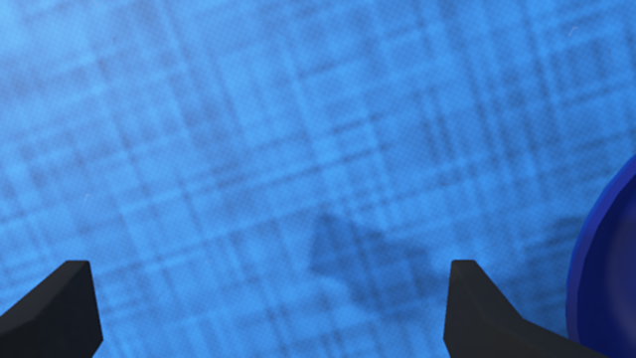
what depth is the surface at [276, 309] at
7.3 in
What depth would a depth sensor at the camera report for the surface at [515, 173]?
6.7 in
What is the depth value of the surface at [63, 219]?
7.2 in
Quick one: depth of the surface at [507, 124]?
6.6 in
Depth to the surface at [309, 282], please.
7.2 in
Estimate how far from the lens the surface at [428, 294] is.
7.1 in
Can you tell how far the surface at [446, 15] is from the camera?
6.3 in
